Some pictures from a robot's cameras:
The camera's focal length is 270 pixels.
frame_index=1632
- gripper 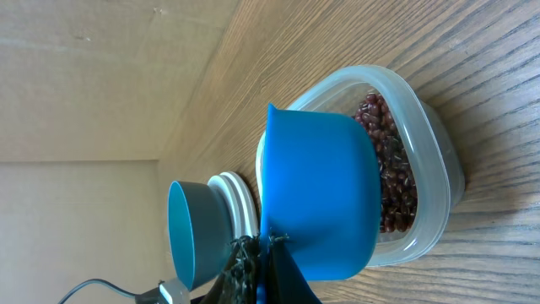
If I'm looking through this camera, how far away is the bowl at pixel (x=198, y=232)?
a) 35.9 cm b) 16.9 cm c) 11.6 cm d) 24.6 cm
a
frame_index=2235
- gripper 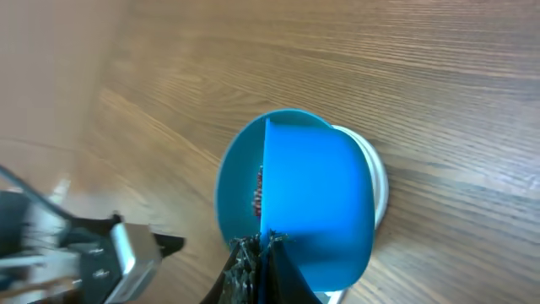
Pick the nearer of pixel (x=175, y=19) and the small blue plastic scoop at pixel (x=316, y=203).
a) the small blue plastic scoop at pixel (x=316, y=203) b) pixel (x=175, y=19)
a
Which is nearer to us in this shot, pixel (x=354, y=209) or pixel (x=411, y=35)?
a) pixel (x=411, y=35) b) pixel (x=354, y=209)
b
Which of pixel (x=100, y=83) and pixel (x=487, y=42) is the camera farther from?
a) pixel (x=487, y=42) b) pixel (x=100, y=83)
b
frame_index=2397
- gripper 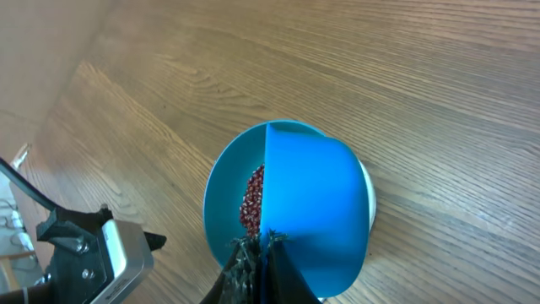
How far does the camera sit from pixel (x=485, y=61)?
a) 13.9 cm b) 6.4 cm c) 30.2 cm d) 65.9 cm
c
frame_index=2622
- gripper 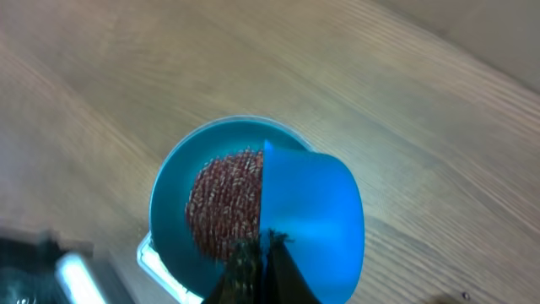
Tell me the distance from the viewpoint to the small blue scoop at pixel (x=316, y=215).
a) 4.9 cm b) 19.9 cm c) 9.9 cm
c
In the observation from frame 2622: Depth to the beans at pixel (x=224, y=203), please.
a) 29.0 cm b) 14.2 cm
a
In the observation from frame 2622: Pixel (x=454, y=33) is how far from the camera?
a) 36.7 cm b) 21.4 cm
a
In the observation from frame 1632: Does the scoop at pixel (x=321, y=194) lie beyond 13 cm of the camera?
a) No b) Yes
a
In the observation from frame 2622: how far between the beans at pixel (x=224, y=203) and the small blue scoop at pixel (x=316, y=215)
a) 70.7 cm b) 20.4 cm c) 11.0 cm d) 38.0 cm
b
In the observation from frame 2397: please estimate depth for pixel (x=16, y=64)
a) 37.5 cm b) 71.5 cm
b
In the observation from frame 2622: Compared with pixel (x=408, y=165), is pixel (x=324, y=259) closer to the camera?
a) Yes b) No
a
